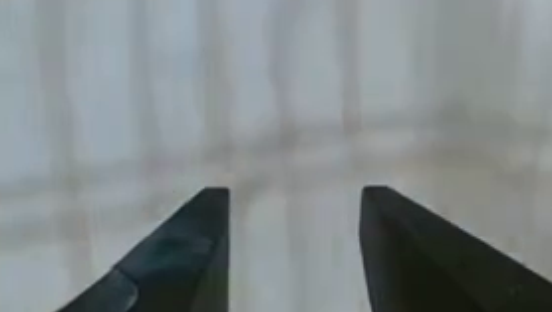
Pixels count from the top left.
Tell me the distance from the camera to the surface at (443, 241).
Around 8.6 cm

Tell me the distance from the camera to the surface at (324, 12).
Around 19.3 cm

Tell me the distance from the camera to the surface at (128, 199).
Around 17.9 cm

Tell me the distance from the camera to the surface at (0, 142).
Around 16.6 cm

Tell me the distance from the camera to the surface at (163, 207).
Around 18.3 cm

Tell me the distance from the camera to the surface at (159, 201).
Around 18.2 cm

